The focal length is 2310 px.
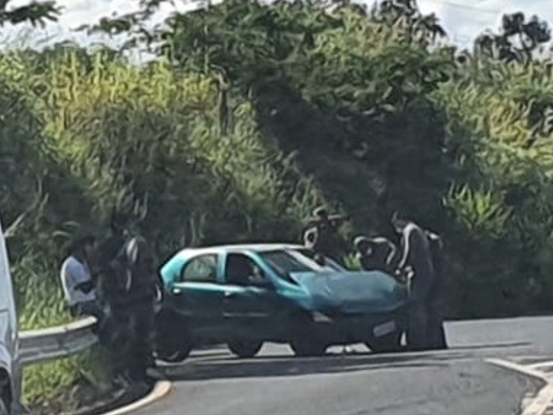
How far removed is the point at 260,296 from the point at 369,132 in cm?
1915

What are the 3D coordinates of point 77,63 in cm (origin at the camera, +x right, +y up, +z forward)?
(-382, 278, 4420)

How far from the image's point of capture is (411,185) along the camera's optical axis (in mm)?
49304

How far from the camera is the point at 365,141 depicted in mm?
48325

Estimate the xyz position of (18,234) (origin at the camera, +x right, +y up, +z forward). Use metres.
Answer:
(-3.82, -0.40, 34.02)

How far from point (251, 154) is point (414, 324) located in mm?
16507

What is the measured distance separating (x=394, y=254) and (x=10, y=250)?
5.55 metres

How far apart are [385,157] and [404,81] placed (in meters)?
1.69

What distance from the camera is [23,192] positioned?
3744 cm

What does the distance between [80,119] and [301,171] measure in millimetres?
6339

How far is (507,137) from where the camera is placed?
53.8 meters

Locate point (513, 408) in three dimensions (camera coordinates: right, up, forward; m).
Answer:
(2.02, -1.72, 19.98)

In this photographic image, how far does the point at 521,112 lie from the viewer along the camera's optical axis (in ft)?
188

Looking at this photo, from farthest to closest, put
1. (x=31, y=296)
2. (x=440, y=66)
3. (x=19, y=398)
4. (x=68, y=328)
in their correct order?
(x=440, y=66) → (x=31, y=296) → (x=68, y=328) → (x=19, y=398)

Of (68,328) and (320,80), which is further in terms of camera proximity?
(320,80)

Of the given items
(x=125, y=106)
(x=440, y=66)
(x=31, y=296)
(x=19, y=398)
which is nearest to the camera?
(x=19, y=398)

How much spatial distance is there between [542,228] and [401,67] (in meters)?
4.80

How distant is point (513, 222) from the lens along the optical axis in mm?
49824

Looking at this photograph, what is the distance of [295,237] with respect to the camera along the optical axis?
145 ft

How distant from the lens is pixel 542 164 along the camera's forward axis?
5329cm

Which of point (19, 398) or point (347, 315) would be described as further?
point (347, 315)

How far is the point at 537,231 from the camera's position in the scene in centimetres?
5030

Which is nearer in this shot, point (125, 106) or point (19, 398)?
point (19, 398)
